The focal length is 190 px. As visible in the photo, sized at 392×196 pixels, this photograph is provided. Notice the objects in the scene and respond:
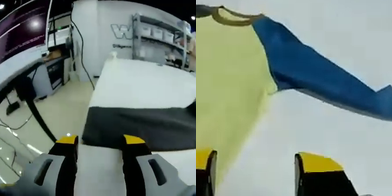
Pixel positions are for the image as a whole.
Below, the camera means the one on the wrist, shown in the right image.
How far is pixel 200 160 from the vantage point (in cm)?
8.5

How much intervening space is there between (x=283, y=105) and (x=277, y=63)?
84 mm

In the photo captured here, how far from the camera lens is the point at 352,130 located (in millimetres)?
276

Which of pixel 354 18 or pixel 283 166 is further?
pixel 354 18

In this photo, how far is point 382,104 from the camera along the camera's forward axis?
29.8 centimetres

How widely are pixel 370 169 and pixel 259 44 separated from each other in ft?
0.974

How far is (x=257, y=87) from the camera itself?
289mm

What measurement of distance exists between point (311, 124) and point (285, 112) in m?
0.043

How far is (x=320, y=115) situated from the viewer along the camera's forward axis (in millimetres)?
282

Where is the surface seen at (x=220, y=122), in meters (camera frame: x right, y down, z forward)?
(-0.099, 0.036, 0.242)

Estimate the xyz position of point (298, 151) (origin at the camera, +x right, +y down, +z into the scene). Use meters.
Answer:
(0.009, 0.071, 0.242)

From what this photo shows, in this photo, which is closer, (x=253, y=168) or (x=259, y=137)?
(x=253, y=168)

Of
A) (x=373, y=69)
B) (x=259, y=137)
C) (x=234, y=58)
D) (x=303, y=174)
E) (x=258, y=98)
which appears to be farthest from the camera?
(x=373, y=69)

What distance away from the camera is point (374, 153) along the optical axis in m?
0.256

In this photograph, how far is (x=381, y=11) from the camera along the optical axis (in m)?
0.598

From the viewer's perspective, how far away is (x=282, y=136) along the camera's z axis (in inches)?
9.87

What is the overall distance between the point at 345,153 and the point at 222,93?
0.667ft
